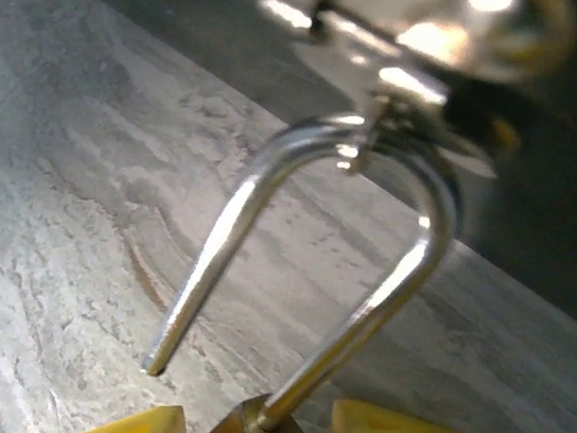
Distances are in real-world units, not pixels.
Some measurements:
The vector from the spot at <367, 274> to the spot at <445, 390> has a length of 3 cm.
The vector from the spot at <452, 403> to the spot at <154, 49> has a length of 11 cm.
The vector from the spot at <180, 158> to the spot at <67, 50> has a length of 5 cm.
